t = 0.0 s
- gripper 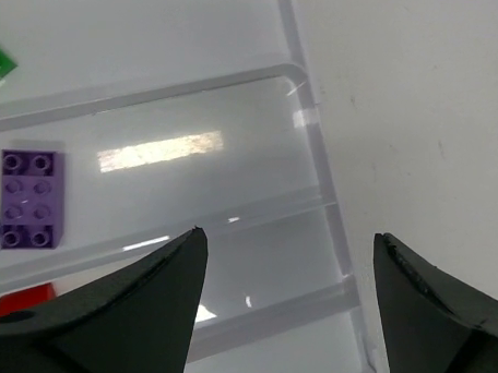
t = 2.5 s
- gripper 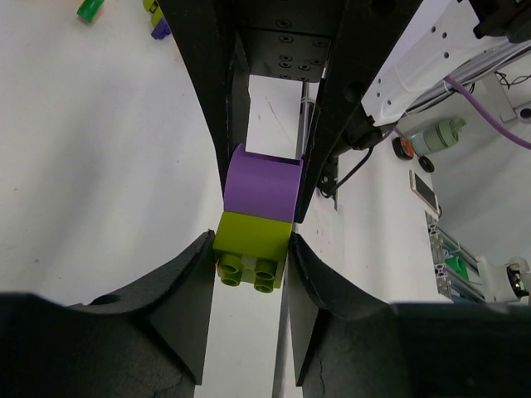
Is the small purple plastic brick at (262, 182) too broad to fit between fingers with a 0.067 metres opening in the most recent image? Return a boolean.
false
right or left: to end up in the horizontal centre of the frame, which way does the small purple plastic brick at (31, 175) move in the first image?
right
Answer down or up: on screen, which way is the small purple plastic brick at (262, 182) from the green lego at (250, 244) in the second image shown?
up
